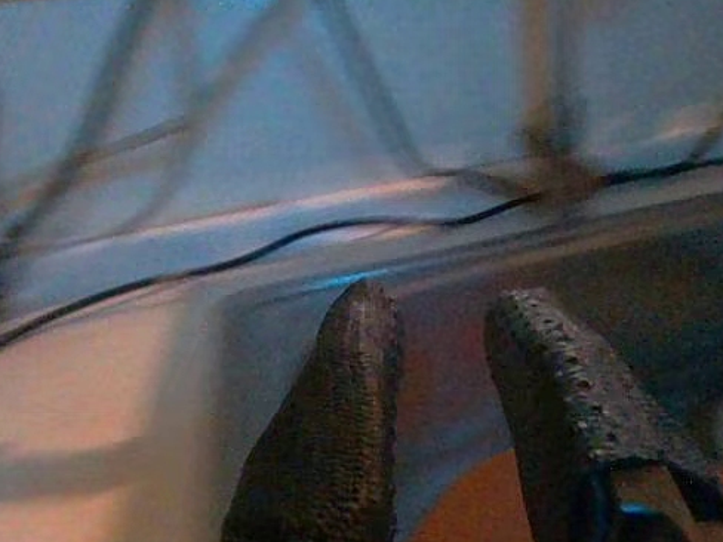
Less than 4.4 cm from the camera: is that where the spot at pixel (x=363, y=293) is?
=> No.
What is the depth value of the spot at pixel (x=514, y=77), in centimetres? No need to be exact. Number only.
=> 44
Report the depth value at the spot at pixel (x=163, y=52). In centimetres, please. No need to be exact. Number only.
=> 39
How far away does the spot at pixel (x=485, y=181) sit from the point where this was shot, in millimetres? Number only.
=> 459
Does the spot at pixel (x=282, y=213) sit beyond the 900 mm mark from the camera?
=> No.
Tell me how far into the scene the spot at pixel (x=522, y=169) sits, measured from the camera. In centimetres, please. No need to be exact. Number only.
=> 46
